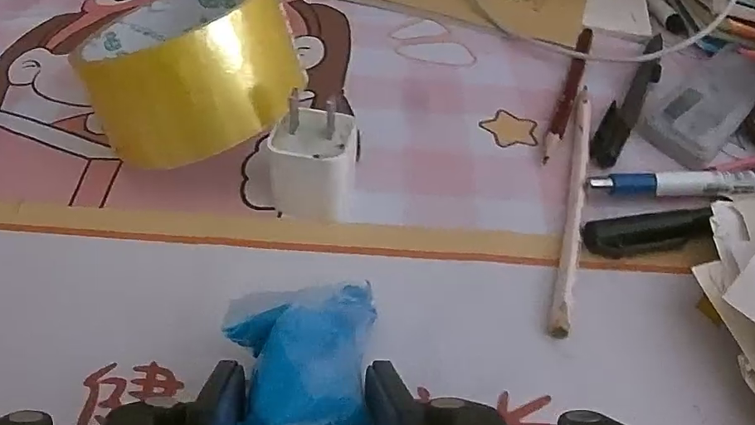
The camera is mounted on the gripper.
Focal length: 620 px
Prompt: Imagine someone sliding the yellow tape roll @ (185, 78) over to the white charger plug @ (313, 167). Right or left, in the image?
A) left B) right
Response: B

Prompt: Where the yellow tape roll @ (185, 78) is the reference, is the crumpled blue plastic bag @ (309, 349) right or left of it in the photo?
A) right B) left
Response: A

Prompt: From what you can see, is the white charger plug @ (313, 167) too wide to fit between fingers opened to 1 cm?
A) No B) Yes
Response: B

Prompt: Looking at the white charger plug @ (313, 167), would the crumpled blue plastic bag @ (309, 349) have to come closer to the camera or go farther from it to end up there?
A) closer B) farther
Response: B

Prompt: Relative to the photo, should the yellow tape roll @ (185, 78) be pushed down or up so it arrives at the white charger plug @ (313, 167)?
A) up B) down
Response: B

